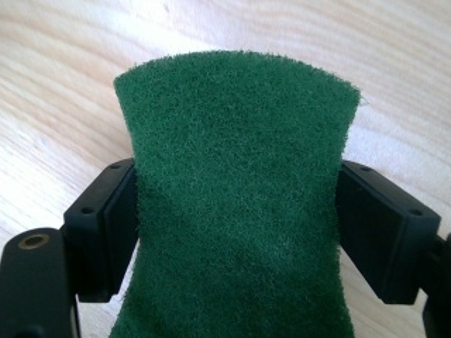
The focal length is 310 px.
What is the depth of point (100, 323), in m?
0.115
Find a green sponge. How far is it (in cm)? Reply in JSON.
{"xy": [238, 116], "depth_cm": 8.0}
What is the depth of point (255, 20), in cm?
13.3
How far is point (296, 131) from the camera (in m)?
0.081
